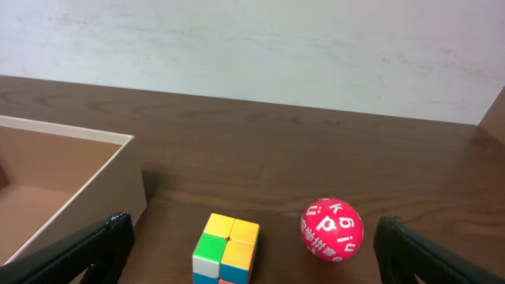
Prompt: If a plate must go to the left of both the colour cube near (225,251) and the red lettered ball near (332,229) in the image, which one must it go beside, the red lettered ball near (332,229) or the colour cube near (225,251)?
Response: The colour cube

Prompt: Suppose the robot is aiming for the colour cube near (225,251) but is positioned above the red lettered ball near (332,229) by mistake. To fix this, should it move left or right?
Response: Left

